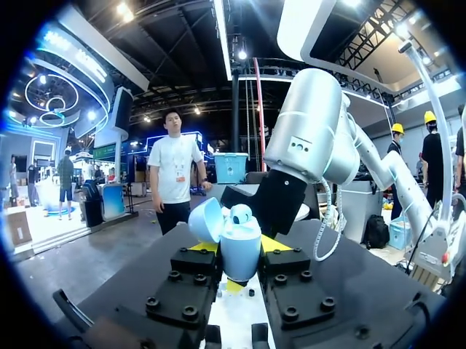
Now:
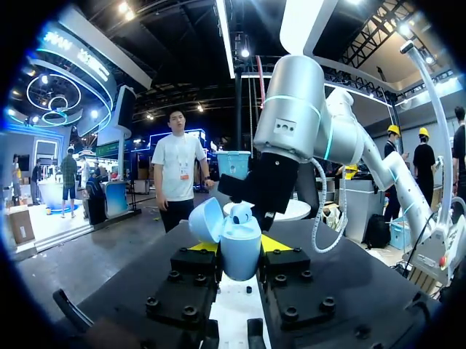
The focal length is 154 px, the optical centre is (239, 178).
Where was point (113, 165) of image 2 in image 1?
[110, 167]
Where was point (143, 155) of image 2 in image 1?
[140, 157]
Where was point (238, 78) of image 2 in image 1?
[235, 80]
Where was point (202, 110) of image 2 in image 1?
[199, 112]
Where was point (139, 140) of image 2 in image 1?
[136, 142]
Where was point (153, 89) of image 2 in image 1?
[150, 92]
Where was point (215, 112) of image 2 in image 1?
[212, 114]
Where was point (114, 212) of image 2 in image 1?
[111, 215]
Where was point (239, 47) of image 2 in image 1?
[237, 49]
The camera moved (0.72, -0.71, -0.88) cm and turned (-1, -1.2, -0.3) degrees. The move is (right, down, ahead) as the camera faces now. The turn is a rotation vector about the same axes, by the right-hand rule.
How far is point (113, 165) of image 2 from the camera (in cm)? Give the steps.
In image 1: (110, 167)
Lens distortion: too large to triangulate
Depth by eye ~ 321.3 cm
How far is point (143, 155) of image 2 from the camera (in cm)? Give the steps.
In image 1: (140, 157)
Lens distortion: too large to triangulate
Depth by eye ~ 533.0 cm
